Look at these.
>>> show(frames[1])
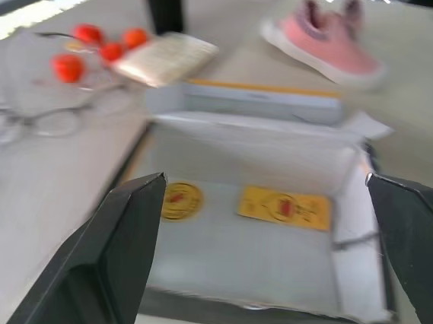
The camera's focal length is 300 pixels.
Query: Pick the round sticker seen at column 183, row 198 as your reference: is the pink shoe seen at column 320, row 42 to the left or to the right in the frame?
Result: Right.
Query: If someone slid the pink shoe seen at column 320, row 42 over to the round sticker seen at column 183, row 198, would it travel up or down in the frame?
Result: Down.
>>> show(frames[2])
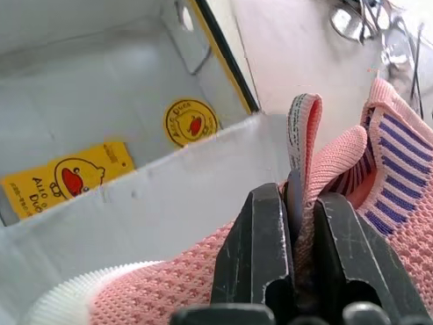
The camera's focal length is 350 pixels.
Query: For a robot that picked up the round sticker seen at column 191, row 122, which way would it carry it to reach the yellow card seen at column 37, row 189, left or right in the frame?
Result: Left.
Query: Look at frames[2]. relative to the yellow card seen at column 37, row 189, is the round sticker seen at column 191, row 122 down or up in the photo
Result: Up.
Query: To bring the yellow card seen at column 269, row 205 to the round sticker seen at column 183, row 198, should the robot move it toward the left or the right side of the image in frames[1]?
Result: Left.
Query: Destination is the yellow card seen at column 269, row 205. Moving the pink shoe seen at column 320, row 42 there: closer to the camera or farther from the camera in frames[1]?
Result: Closer.
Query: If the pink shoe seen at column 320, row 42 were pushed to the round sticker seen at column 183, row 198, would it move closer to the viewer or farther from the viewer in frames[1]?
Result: Closer.
